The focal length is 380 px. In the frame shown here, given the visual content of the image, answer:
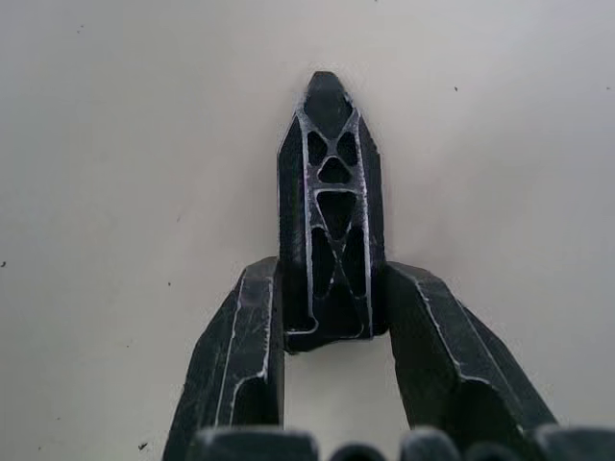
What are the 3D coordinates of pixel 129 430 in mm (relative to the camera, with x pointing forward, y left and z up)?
(107, 51, -56)

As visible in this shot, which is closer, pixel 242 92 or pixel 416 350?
pixel 416 350

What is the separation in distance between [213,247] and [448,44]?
0.290 ft

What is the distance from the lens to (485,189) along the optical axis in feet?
0.341

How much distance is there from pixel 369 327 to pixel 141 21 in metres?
0.112

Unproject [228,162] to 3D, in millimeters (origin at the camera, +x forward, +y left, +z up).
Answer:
(110, 23, 20)

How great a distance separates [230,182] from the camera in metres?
0.109

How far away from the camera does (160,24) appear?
0.379ft

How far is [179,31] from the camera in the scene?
11.5cm

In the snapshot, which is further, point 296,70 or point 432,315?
point 296,70

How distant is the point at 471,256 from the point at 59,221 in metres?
0.120

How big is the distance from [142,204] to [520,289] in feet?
0.354

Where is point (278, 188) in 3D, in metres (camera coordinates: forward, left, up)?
(0.101, 0.008, 0.011)

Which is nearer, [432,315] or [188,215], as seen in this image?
[432,315]

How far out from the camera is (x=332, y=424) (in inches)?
3.52

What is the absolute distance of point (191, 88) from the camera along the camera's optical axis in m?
0.113

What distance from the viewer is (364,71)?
10.9cm

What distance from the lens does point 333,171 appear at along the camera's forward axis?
3.72 inches

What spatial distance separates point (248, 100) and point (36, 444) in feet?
0.377

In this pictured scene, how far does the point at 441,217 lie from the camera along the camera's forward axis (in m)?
0.104

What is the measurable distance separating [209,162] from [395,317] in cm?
6.7
